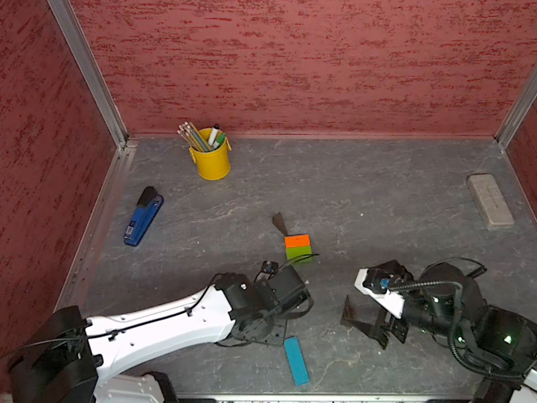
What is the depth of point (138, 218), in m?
0.995
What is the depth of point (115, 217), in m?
1.059
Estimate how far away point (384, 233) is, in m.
1.027
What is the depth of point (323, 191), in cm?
110.7
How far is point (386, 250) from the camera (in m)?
0.999
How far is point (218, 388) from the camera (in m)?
0.795
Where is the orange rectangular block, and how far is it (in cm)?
(295, 240), 97.7 cm
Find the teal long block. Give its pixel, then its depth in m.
(293, 348), 0.834 m
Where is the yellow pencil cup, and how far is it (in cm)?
(213, 165), 110.9 cm
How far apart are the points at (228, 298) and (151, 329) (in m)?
0.115
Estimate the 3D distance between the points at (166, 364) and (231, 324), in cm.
38.7
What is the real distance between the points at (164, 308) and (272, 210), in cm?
57.6
